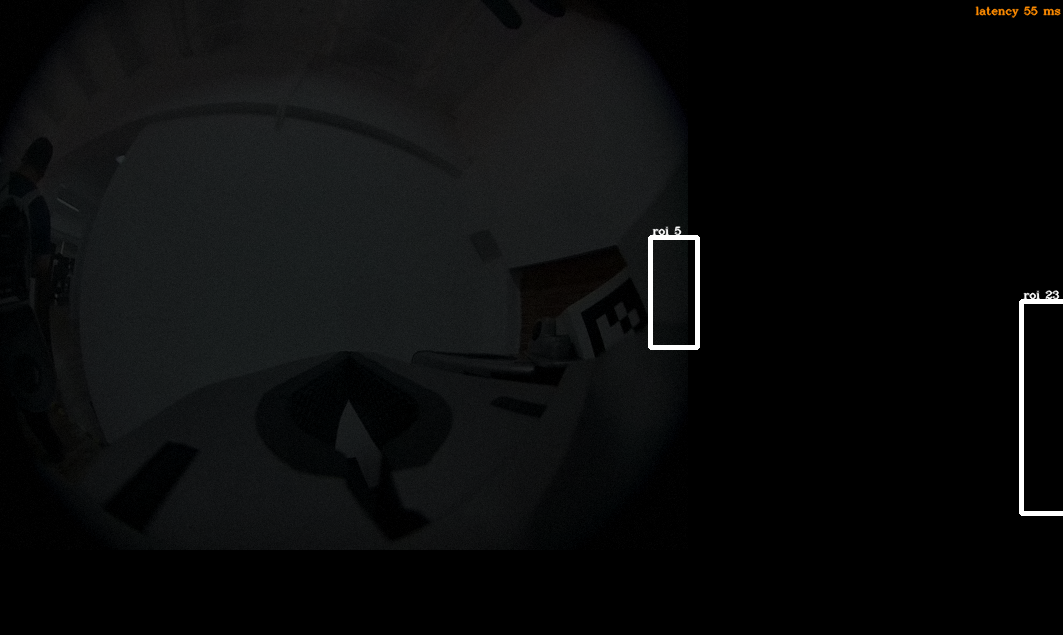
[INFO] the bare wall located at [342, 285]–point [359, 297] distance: 0.080 metres
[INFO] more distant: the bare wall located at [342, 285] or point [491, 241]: point [491, 241]
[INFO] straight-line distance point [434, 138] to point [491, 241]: 0.787 metres
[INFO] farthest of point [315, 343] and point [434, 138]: point [434, 138]
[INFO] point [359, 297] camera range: 0.602 metres
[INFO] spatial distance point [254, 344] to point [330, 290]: 0.319 metres
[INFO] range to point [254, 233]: 0.521 metres
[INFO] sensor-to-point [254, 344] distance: 0.471 metres
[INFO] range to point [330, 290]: 0.574 metres
